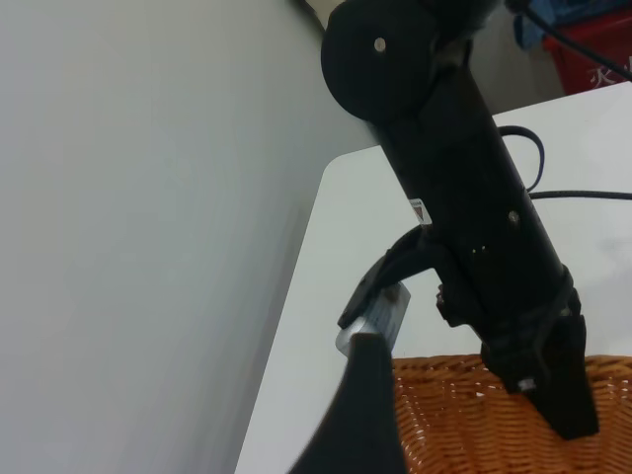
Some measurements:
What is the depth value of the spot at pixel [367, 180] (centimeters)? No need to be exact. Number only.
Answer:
83
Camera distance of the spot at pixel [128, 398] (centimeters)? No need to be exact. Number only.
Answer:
59
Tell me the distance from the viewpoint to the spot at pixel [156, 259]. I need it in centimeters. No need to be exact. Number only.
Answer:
63
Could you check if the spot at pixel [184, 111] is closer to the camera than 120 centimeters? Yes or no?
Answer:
yes
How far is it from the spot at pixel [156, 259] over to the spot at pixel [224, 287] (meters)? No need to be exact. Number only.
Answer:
0.12
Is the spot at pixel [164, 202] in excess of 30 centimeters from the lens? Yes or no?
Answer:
yes
